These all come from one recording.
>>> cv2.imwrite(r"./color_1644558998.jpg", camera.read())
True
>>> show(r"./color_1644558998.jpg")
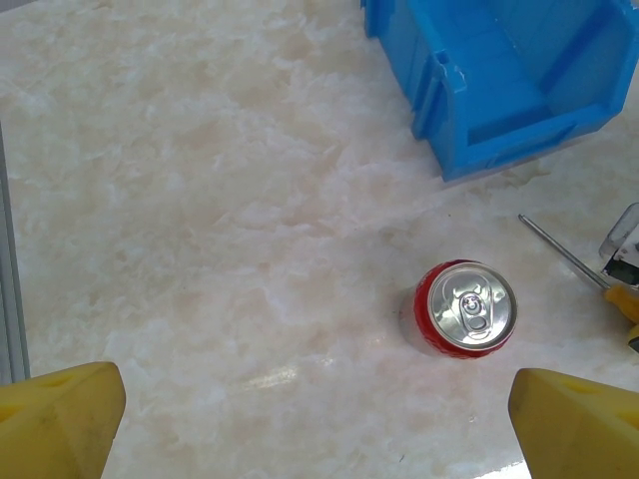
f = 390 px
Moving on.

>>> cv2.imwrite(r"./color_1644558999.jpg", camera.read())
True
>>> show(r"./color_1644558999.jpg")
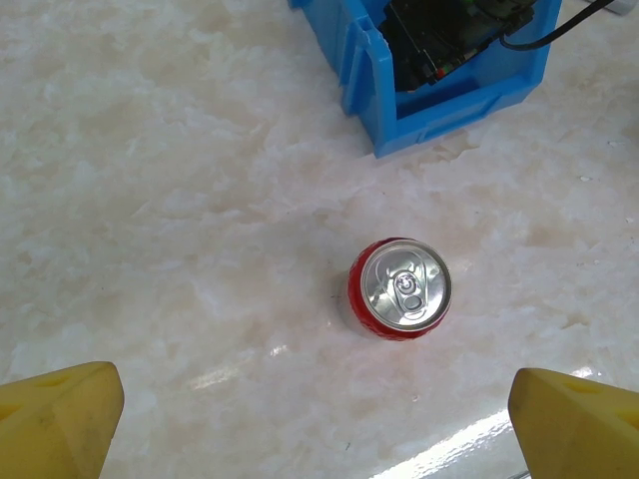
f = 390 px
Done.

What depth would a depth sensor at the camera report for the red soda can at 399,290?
23.1 centimeters
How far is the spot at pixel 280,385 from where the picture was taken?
32.5 centimeters
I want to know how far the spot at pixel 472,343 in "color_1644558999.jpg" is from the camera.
33.7 centimeters
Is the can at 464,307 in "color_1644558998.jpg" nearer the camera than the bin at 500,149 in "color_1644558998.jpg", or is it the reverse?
the can
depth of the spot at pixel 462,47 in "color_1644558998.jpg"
42.1 centimeters
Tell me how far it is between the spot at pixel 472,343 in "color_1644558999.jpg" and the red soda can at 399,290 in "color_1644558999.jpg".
14.9 centimeters
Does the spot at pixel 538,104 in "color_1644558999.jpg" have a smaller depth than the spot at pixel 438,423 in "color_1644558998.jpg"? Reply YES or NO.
NO
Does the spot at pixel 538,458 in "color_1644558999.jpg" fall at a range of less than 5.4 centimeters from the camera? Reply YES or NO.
NO
